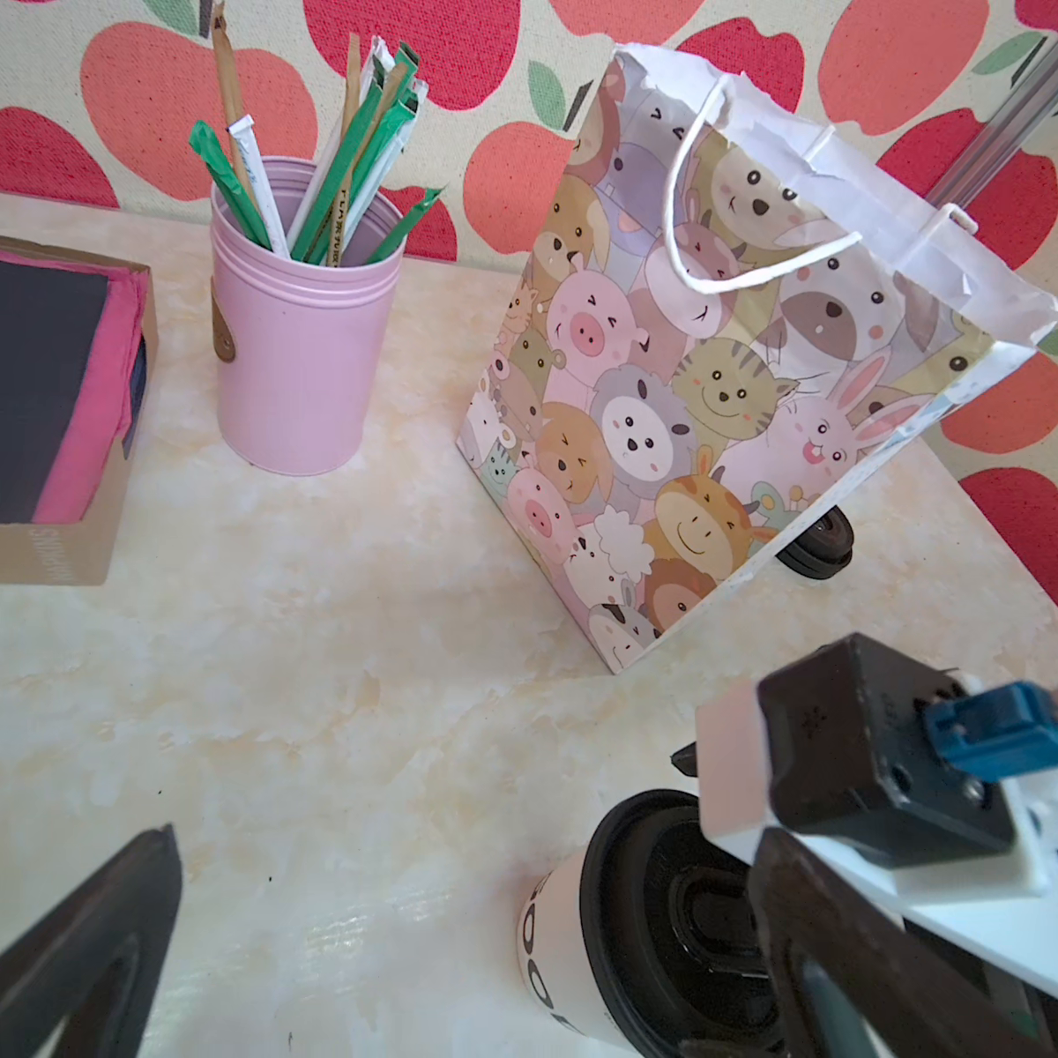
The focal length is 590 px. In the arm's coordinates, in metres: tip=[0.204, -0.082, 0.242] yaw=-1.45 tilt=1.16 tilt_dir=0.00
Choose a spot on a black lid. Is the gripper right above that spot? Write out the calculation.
Black lid: at (666, 912)
Going straight down, the gripper lands at: (316, 968)
Error right in the image ≈ 0.111 m
Error up in the image ≈ 0.010 m
Image right, in the arm's axes = (cos(yaw), sin(yaw)) = (cos(-1.45), sin(-1.45)) = (0.121, -0.993)
Image up, in the arm's axes = (-sin(yaw), cos(yaw)) = (0.993, 0.121)
Move = error right * image right + error up * image up = 0.111 * (0.121, -0.993) + 0.010 * (0.993, 0.121) = (0.023, -0.109) m
Target = tip + move = (0.204, -0.082) + (0.023, -0.109) = (0.227, -0.191) m
Length of the move = sqrt(0.023^2 + (-0.109)^2) = 0.111 m
Lined up (within 0.02 m)? 0.111 >= 0.02, so no
